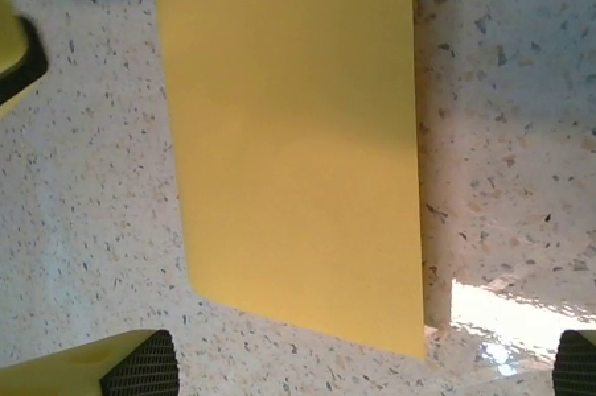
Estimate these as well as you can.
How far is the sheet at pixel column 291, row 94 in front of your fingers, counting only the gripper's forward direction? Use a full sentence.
The forward distance from the fingertips along the approach axis to the sheet at pixel column 291, row 94 is 8.2 centimetres.
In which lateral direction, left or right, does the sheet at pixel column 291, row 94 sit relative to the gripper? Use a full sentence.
To reach the sheet at pixel column 291, row 94, the hand has to go left.
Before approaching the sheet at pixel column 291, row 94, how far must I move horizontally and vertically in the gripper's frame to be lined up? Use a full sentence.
Aligning the claw with the sheet at pixel column 291, row 94 in the tool frame takes 2.2 centimetres left and 2.2 centimetres up.
